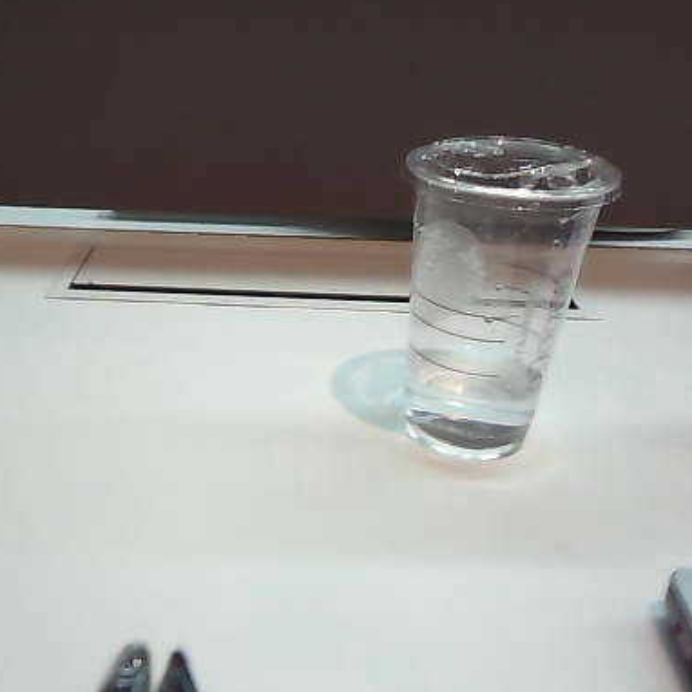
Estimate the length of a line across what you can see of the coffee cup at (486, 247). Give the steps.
Real size ≈ 16.2 cm
Endpoints: (419, 443), (525, 138)
Apparent size = sqrt((525 - 419)^2 + (443 - 138)^2) = 323 px
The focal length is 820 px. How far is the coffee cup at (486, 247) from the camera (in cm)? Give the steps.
Distance = focal length * real size / apparent size = 820 * 16.2 / 323 = 41.1 cm
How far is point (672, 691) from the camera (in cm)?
29.9
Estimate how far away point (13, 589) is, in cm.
34.1
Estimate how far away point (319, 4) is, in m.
0.62
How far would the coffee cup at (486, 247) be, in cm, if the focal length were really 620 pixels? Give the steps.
Distance = focal length * real size / apparent size = 620 * 16.2 / 323 = 31.1 cm
